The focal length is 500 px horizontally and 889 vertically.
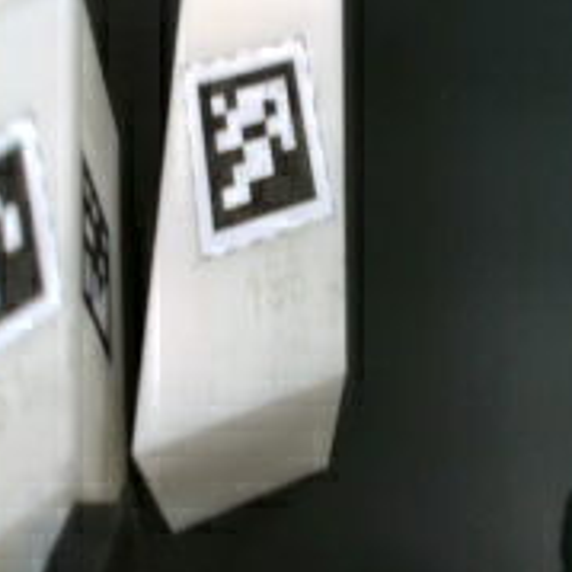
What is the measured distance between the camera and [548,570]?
4.37 inches

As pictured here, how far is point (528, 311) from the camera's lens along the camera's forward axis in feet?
0.42

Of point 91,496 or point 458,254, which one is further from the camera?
point 458,254

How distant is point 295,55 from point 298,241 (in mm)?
25

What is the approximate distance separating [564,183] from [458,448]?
0.189 ft

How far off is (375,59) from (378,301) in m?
0.04

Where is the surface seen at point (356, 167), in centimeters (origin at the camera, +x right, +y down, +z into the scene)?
(1.9, -1.8, 13.8)

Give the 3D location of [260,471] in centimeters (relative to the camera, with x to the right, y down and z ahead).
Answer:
(-0.5, 2.1, 10.3)

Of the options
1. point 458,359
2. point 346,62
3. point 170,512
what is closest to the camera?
point 170,512

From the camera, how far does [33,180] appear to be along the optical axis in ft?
0.29

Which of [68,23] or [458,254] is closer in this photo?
[68,23]

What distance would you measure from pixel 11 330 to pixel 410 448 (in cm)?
8.2

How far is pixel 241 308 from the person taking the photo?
88 mm

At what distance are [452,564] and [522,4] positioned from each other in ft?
0.34

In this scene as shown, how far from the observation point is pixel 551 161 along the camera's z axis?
141 mm

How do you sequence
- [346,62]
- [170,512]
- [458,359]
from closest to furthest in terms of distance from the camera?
[170,512], [458,359], [346,62]

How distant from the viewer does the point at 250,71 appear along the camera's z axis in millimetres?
102

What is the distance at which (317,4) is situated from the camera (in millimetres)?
107

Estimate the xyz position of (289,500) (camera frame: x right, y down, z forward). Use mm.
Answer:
(1, 27, 114)

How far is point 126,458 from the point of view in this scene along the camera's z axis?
11.1cm

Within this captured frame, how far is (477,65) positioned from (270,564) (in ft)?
0.33

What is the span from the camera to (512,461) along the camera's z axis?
0.12m

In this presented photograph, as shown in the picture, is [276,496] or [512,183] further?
[512,183]
